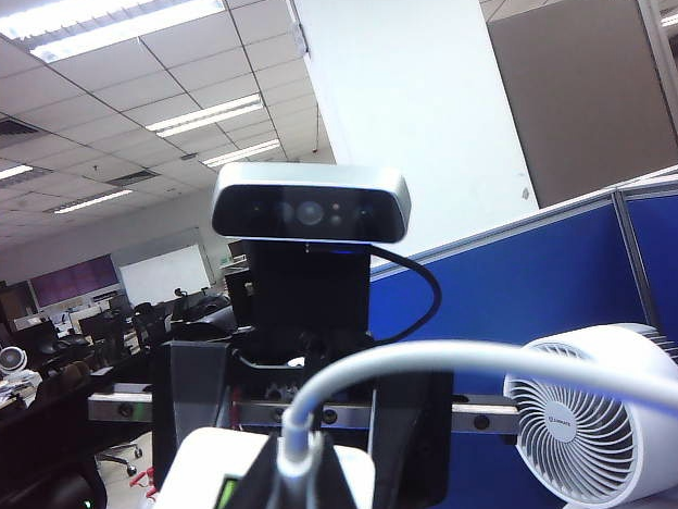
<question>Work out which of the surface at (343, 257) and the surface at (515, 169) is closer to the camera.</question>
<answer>the surface at (343, 257)</answer>
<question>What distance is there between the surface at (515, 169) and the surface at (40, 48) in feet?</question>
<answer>9.7 ft</answer>
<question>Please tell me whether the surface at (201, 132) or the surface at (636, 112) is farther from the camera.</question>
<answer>the surface at (201, 132)</answer>
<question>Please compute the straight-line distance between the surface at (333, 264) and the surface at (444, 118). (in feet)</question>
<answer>6.0 ft</answer>
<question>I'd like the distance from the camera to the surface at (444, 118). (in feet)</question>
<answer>6.2 ft</answer>
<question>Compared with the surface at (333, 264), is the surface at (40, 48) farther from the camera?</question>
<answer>yes</answer>
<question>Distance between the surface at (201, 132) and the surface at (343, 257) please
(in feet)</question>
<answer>18.1 ft</answer>
